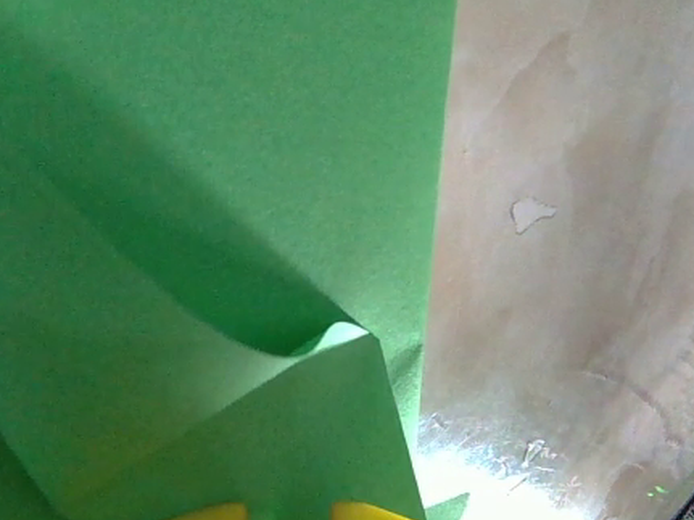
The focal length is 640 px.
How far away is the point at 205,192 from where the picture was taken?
0.068 m

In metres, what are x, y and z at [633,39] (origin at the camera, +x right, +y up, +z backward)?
(0.054, 0.042, -0.129)

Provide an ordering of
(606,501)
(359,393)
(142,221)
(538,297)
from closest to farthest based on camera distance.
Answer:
(142,221) → (359,393) → (538,297) → (606,501)

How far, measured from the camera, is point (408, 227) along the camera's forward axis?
97 mm

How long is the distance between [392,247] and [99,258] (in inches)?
1.83

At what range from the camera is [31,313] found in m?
0.057

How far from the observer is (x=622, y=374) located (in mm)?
195

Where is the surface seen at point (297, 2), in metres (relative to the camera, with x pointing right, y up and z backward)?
(-0.006, 0.028, -0.070)

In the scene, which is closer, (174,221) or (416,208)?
(174,221)

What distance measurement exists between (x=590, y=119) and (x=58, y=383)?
108 mm

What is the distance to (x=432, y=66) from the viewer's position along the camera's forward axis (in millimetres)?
89

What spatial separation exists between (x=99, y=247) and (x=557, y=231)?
0.099m

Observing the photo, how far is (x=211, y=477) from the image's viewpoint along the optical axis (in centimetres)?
7.9

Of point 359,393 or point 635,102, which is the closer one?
point 359,393

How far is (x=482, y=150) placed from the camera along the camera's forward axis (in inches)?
4.13

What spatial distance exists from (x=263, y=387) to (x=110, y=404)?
21 mm

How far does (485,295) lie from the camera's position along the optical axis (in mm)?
120

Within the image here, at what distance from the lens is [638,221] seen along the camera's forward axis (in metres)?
0.162

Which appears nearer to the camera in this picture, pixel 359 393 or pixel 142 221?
pixel 142 221

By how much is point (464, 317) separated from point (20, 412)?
8.0 centimetres

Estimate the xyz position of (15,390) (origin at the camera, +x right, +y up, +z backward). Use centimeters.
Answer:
(-3.2, -1.3, -5.8)

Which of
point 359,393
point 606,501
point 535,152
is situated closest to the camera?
point 359,393
